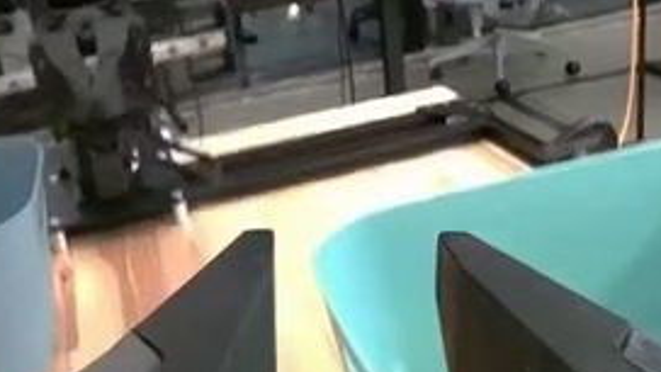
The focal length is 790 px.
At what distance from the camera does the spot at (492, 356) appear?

8.6 centimetres.

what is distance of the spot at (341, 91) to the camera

Roughly 353.7 centimetres from the viewpoint.

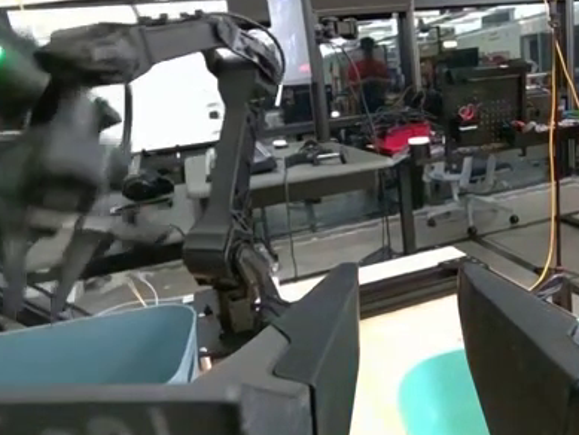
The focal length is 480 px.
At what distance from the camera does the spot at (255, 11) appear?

328.1 centimetres.

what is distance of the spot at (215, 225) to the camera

Roughly 61.5 centimetres from the viewpoint.

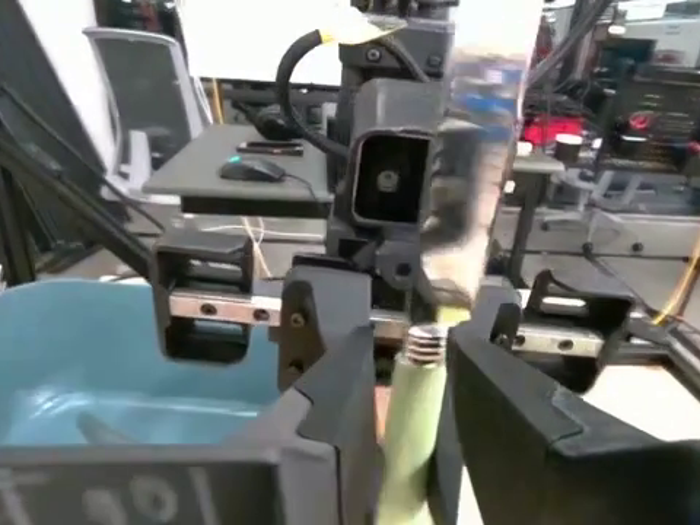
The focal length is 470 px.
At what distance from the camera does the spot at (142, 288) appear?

42.3 centimetres.

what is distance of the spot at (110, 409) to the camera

Roughly 45.2 centimetres from the viewpoint.

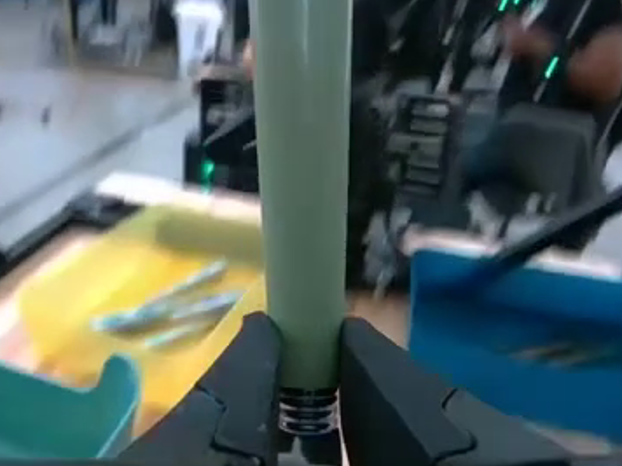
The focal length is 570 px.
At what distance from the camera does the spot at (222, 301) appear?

61.1 centimetres.

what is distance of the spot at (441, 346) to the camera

Roughly 49.5 centimetres from the viewpoint.

